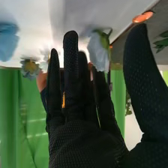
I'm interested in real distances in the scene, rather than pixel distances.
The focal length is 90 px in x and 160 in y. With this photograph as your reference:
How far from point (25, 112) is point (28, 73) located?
1131 millimetres

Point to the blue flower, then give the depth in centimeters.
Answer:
(7,41), 10.9 centimeters

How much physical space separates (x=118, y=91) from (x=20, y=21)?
60.60 inches

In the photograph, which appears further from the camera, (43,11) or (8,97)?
(8,97)

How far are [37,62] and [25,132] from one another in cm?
117.9

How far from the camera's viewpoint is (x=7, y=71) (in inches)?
39.68

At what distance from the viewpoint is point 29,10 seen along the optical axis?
8.9 centimetres

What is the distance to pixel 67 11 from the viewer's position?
9.1 cm

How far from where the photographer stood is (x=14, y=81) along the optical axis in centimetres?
107.9

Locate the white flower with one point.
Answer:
(98, 50)

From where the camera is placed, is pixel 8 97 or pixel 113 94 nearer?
pixel 8 97

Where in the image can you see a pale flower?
(44, 62)

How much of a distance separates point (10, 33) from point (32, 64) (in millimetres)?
126

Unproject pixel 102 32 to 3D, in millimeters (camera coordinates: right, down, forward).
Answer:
(25, -41, 122)

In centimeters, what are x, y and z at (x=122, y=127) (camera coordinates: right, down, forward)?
(68.5, 45.4, 152.8)

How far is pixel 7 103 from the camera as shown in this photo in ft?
3.422

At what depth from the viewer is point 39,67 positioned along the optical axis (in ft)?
0.803

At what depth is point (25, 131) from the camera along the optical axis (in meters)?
1.132

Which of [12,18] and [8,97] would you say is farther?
[8,97]

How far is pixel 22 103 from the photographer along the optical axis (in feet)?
3.660
